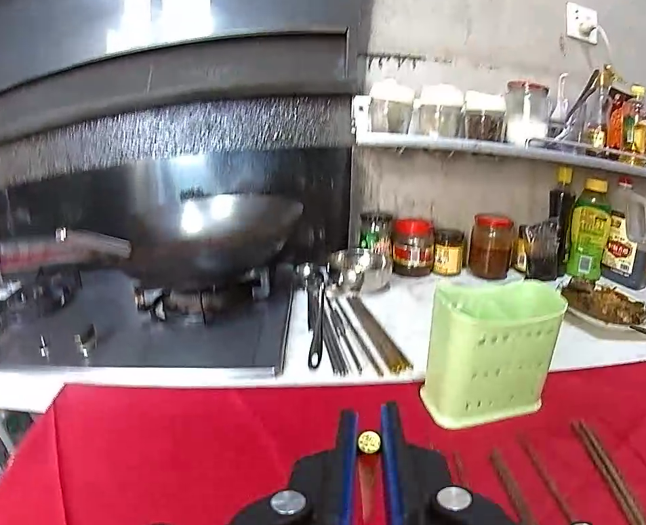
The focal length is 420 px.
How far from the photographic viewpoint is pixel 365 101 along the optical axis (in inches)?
29.82

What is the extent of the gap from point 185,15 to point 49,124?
1.260ft

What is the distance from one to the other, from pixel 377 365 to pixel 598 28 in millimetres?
933

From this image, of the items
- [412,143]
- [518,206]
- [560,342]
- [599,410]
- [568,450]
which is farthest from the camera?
[518,206]

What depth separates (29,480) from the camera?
1.044 feet

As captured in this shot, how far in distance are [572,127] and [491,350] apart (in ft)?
2.02

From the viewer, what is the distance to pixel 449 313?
1.282ft

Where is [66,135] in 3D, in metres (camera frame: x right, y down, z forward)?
(-0.595, -0.313, 0.809)

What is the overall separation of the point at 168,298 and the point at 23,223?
558 mm

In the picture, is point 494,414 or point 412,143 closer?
point 494,414

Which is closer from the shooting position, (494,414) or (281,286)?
(494,414)

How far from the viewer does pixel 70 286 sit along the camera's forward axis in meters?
0.79

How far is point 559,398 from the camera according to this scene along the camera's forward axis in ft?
1.45

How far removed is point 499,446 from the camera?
37.7 cm

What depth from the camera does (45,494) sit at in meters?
0.31

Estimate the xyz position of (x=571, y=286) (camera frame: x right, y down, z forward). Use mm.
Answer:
(481, 34, 710)

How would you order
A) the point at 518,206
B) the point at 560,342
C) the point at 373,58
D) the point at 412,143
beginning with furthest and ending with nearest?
the point at 518,206 > the point at 373,58 > the point at 412,143 > the point at 560,342

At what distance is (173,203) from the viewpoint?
2.754 feet

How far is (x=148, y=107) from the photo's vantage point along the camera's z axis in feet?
2.63

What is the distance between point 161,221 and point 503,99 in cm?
70.2

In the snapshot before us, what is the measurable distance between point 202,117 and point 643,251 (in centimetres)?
103.3

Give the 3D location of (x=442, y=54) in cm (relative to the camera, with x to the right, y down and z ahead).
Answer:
(23.6, -44.3, 77.3)

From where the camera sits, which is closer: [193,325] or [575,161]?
[193,325]
